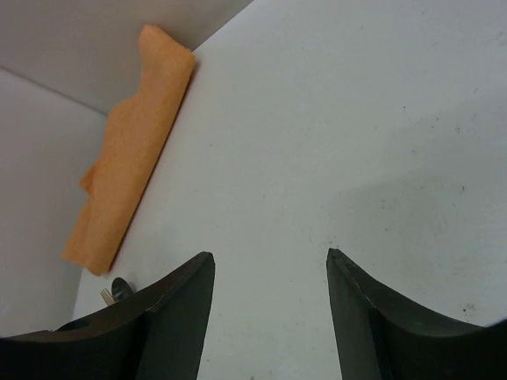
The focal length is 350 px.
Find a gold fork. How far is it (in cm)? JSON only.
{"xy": [106, 294], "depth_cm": 56.5}
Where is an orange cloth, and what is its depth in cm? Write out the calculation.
Position in the image: (139, 122)
Edges: (80, 265), (172, 39)
Apparent span = sqrt((172 - 80)^2 + (265 - 39)^2) = 244 px
True span ≈ 44.0 cm
Distance = focal length * true span / apparent span = 350 * 44.0 / 244 = 63.1 cm
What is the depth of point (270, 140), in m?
0.38
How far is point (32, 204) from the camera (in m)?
0.72
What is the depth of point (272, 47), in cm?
42.4
